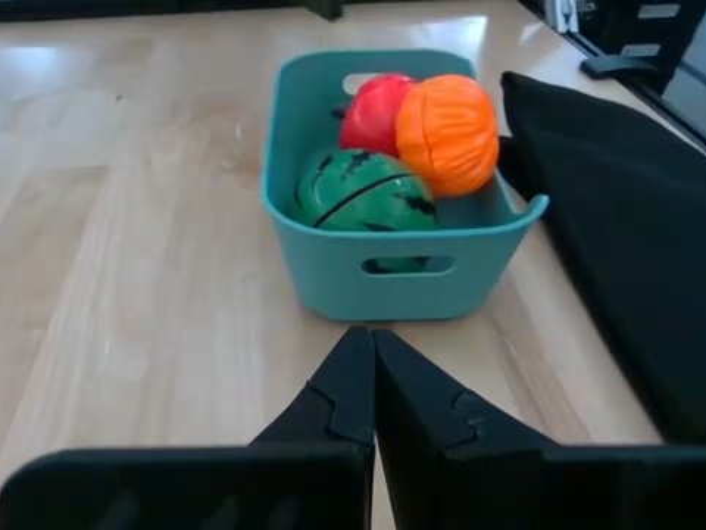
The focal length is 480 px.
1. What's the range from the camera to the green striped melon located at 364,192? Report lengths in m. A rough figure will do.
0.18 metres
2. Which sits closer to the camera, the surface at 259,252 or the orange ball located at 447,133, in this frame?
The orange ball located at 447,133
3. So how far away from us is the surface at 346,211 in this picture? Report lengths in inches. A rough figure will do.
7 inches
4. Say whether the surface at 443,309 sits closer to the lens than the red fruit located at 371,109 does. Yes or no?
Yes
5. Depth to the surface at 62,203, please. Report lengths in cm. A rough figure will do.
26 centimetres
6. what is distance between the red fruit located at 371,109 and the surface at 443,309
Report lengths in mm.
101 millimetres
